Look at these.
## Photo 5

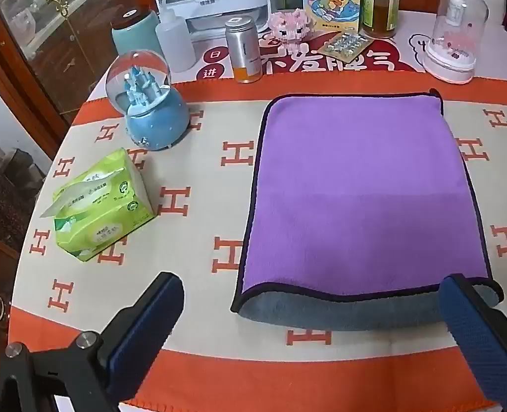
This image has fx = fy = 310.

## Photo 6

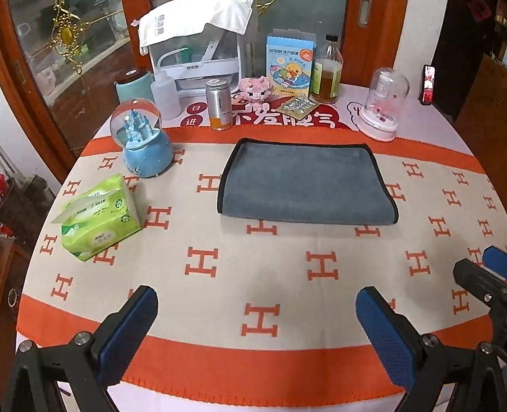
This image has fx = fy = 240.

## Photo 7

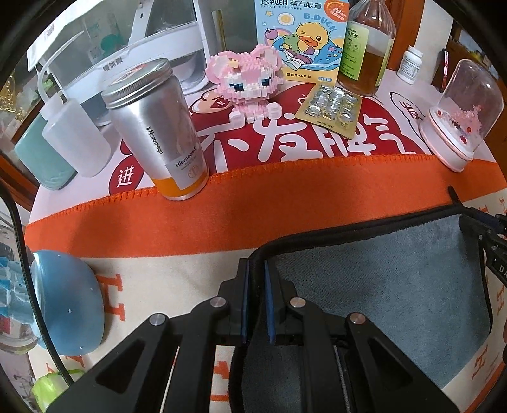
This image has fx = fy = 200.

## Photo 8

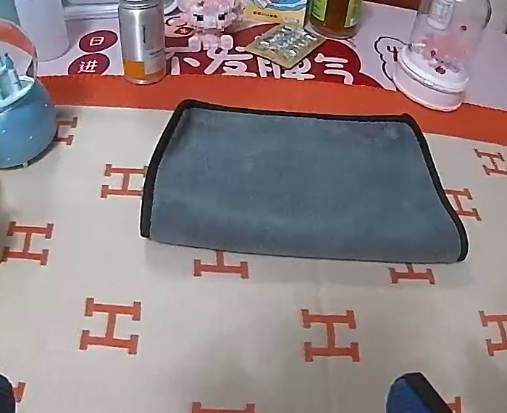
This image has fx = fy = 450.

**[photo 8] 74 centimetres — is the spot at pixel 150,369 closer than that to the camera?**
yes

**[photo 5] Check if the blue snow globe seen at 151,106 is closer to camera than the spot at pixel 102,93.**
yes

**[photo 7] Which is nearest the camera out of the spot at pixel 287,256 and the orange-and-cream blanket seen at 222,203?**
spot at pixel 287,256

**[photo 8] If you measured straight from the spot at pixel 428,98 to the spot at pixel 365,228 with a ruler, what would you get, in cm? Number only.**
25.7

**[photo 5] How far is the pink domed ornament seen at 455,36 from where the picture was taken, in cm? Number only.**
36.9

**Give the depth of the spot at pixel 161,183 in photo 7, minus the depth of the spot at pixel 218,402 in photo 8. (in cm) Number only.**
-15.1

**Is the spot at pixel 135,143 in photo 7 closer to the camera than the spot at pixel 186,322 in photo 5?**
yes

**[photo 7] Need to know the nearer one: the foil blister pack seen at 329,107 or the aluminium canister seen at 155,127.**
aluminium canister

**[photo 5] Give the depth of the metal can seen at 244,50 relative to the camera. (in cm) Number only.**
44.9

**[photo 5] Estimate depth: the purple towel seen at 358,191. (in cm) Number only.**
35.5

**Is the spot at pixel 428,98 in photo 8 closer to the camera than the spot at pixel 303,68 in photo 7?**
no

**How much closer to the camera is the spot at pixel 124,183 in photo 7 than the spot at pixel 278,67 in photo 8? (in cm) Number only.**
38.2

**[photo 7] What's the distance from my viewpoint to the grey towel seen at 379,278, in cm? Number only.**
12.0

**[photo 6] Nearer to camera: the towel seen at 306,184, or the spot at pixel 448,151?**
towel seen at 306,184

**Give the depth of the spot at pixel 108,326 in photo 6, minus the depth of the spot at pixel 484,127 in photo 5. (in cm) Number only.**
-30.2

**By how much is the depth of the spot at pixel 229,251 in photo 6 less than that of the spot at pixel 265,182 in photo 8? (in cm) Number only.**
8.0

